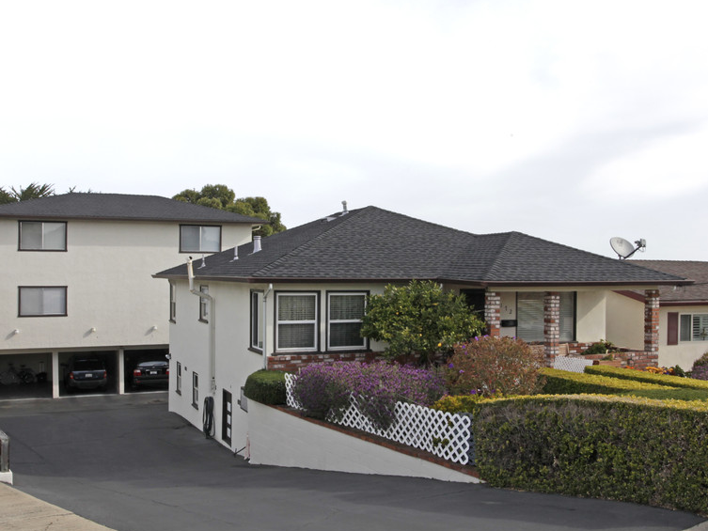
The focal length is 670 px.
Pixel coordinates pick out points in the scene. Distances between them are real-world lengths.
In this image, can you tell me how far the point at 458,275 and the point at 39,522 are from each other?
11.1 metres

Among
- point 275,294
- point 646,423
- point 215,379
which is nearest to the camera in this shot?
point 646,423

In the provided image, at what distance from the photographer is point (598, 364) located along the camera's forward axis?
17.0 meters

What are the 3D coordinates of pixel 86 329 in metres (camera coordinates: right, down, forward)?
(-11.26, 2.70, 27.89)

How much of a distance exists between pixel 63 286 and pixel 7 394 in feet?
19.3

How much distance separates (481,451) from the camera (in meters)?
9.62

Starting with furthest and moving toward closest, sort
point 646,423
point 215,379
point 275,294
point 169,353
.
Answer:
1. point 169,353
2. point 215,379
3. point 275,294
4. point 646,423

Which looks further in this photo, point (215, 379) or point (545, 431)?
point (215, 379)

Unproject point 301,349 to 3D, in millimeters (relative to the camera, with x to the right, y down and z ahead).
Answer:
(-1266, 2007, 16019)

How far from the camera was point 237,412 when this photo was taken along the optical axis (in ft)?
57.7

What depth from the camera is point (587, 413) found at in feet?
27.2

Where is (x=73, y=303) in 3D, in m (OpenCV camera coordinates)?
(-11.71, 1.57, 27.62)

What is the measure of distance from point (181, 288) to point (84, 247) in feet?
22.5

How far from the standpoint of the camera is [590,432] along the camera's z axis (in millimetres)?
8212

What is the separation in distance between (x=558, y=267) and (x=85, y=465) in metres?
13.0

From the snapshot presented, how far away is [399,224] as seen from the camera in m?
21.2

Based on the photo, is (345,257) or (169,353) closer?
(345,257)

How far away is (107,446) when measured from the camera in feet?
62.7

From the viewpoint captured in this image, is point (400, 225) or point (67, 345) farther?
point (67, 345)

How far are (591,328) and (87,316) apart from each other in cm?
2003

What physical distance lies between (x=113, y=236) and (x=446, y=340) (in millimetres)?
17912

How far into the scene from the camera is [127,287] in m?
28.4

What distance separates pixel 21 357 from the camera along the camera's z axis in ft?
103
